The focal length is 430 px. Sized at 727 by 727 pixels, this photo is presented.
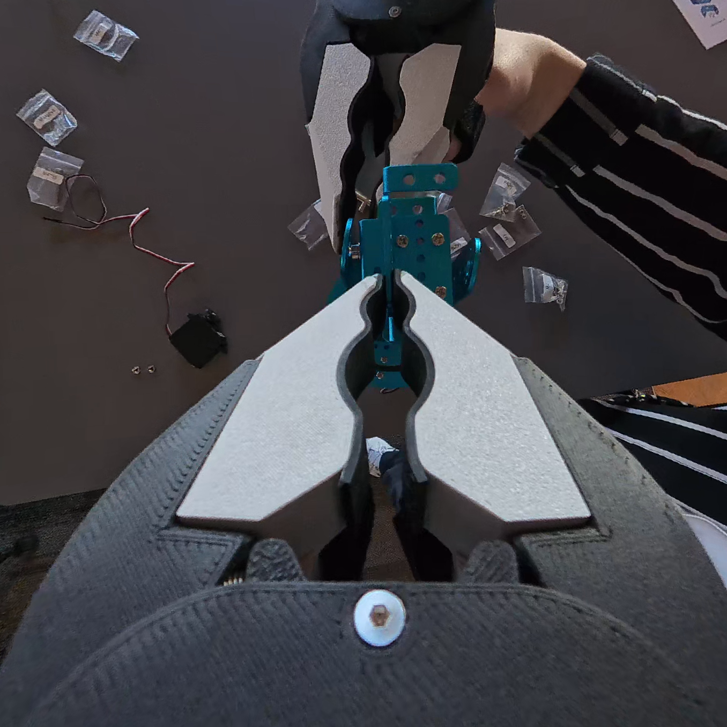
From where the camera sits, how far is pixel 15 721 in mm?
53

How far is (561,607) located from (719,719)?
0.053 feet

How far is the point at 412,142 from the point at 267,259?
31.6 cm

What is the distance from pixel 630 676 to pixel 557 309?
465 millimetres

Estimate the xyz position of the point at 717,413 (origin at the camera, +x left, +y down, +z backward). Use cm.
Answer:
(-31.5, 4.2, -36.8)

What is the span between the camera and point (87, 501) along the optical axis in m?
1.518

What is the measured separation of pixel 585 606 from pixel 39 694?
0.063 m

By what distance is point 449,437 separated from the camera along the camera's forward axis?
0.078 m

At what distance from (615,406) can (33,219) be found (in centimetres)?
65.2

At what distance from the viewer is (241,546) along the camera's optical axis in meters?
0.066

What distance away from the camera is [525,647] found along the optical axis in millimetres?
50

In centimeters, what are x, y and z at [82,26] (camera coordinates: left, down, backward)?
(31.7, -38.5, -47.4)

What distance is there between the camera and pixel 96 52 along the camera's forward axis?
47.5cm

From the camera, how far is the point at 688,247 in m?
0.292

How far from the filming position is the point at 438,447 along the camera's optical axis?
7.7cm

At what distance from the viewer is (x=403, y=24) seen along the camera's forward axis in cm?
18.4

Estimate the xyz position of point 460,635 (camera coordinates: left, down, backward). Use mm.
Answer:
(-11, 30, -52)
